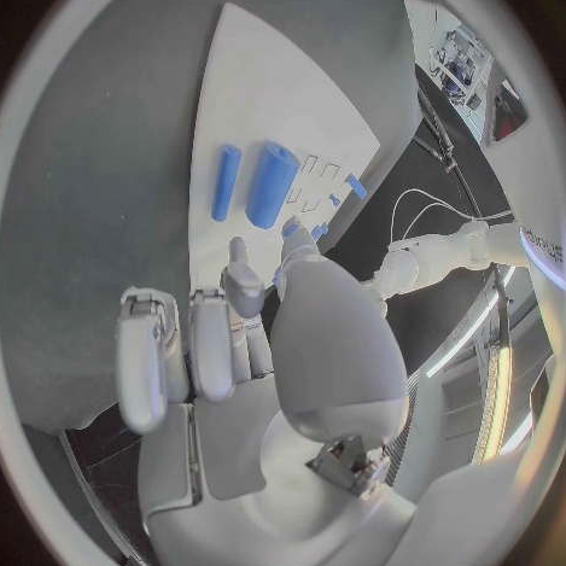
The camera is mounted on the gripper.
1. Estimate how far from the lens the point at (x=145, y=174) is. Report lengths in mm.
70 millimetres
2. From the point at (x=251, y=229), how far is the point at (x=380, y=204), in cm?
75.3 centimetres
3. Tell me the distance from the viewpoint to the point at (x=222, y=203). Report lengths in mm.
114 millimetres
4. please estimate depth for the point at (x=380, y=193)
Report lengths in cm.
66.0 centimetres
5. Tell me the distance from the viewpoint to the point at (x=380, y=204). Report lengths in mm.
682 millimetres
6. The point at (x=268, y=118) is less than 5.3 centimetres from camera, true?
No
